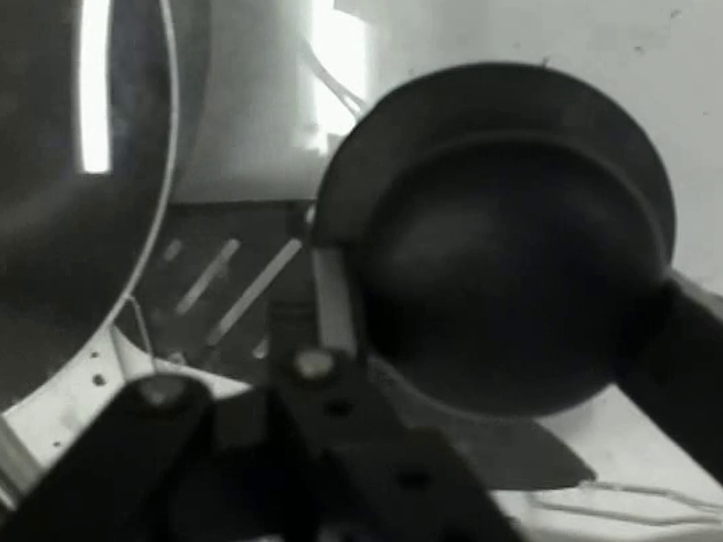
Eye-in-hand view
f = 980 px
whats closer to the camera the spot at pixel <47, 535> or the spot at pixel <406, 226> -> the spot at pixel <47, 535>
whats closer to the camera the spot at pixel <82, 443> or the spot at pixel <291, 19> -> the spot at pixel <82, 443>
whats closer to the camera the spot at pixel <181, 368> or the spot at pixel <213, 402> -> the spot at pixel <213, 402>
What is the direct line distance between the spot at pixel <82, 443> and the spot at pixel <181, 368>? A rough figure will do. -> 287 millimeters
What's the camera's distance to the spot at pixel <632, 383>? A rough figure will do. -> 166 millimeters
Estimate how far the spot at pixel <291, 19> lies from the spot at pixel <406, 226> in the physical scene. A rough figure will do. -> 204 millimeters
How far is the spot at pixel <213, 402> away from the spot at pixel <632, 383>? A rough figure will do. -> 79 millimeters
